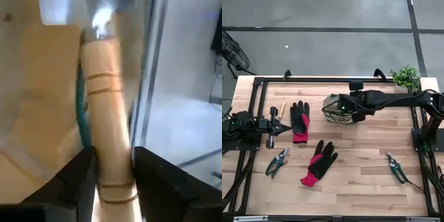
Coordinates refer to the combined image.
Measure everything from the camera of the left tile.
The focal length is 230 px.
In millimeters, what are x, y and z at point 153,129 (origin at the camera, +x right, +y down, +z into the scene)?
(405, 182, 2228)

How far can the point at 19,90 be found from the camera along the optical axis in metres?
0.211

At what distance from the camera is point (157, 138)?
2.321 m

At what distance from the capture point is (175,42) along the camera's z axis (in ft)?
7.134

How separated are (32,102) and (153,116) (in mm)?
2034

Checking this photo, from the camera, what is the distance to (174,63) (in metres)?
2.240

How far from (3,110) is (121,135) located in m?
0.154

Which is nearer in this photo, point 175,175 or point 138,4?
point 175,175

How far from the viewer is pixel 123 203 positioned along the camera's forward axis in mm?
95

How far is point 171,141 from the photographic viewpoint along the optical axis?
8.357 feet

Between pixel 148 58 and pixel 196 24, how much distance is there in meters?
0.823

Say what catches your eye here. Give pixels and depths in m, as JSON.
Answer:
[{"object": "wooden tool handle", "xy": [107, 123], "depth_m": 0.097}]

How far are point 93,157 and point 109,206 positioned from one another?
0.024 metres

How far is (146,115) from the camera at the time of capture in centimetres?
209.8

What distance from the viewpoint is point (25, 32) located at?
0.207m

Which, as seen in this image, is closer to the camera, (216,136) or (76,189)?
(76,189)

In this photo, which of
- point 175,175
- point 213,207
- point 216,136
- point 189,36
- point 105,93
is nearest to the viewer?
point 213,207

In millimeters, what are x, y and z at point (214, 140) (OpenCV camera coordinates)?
(1550, 447, 3461)
